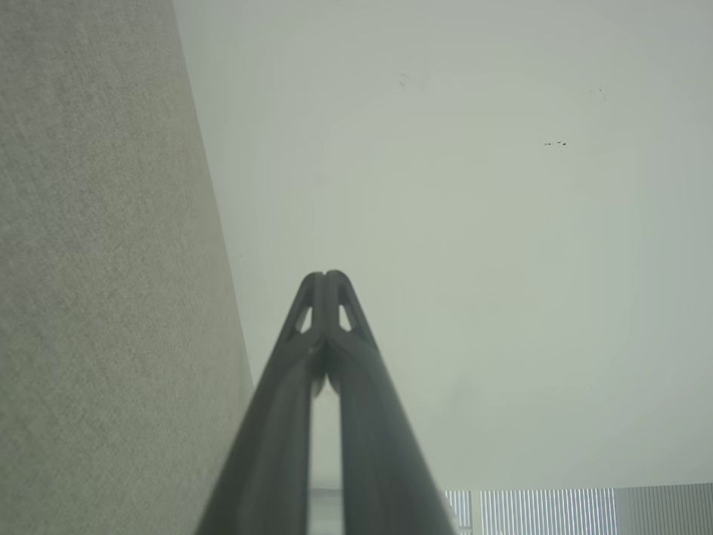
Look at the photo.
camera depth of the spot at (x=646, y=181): 26.7 inches
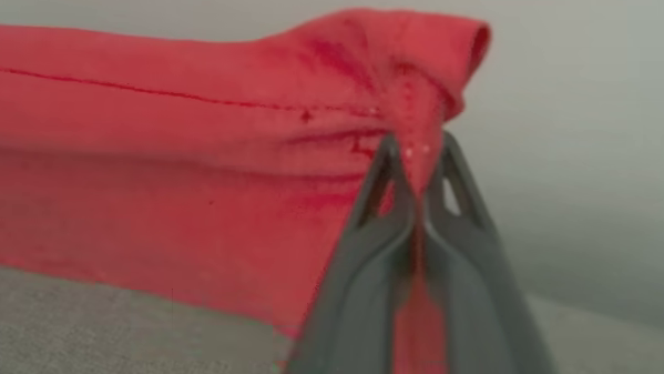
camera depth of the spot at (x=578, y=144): 13.1 inches
